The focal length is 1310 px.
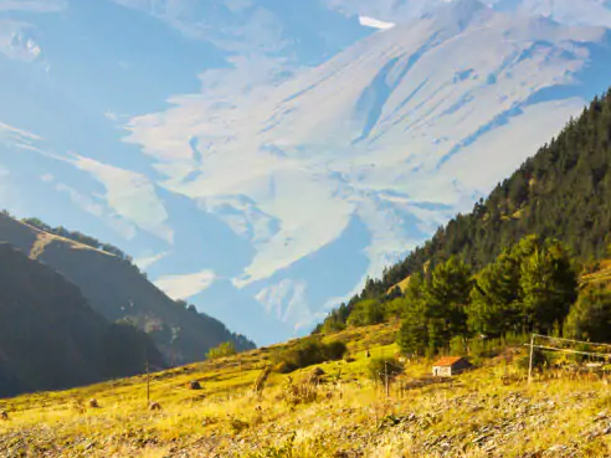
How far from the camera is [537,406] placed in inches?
1379

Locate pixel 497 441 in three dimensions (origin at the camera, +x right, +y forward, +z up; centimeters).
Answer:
(451, 3267, -512)

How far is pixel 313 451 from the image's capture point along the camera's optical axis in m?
36.2

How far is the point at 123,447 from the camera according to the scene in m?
45.6

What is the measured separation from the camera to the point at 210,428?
148ft

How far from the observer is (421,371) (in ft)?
266

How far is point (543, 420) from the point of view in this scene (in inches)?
1302

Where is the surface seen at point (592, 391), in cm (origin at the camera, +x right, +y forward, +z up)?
(714, 3476, -413)

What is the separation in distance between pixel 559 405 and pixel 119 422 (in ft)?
72.2

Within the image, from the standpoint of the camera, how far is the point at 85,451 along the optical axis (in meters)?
47.4

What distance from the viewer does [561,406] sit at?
34.1 meters

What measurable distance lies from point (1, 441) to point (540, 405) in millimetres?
26928

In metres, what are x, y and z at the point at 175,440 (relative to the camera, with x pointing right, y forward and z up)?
(-4.47, 44.78, -7.24)

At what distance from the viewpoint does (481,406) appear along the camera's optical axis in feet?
120

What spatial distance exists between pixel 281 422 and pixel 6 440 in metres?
16.0
